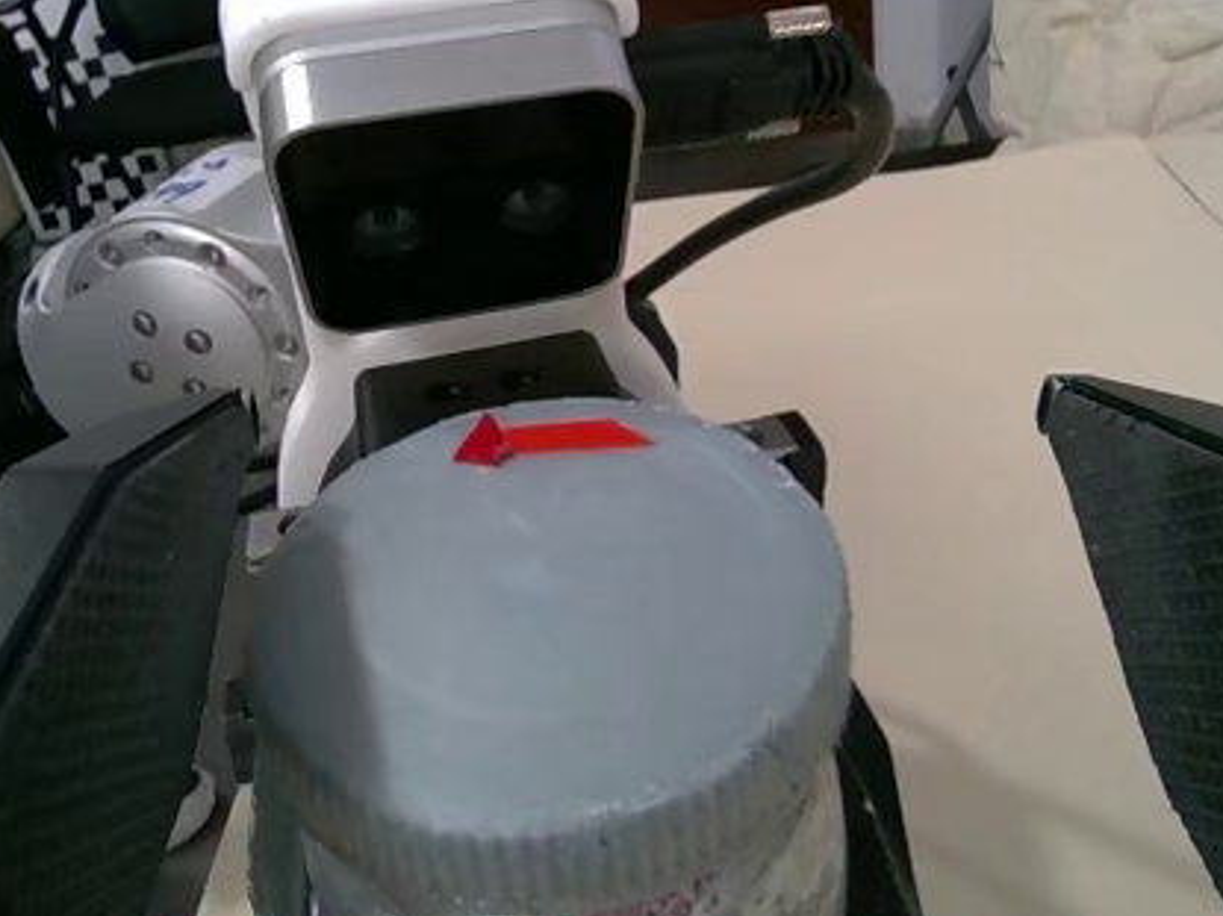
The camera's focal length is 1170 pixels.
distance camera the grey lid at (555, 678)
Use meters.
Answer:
Approximately 0.076 m.
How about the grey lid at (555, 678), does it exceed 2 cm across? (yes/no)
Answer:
yes
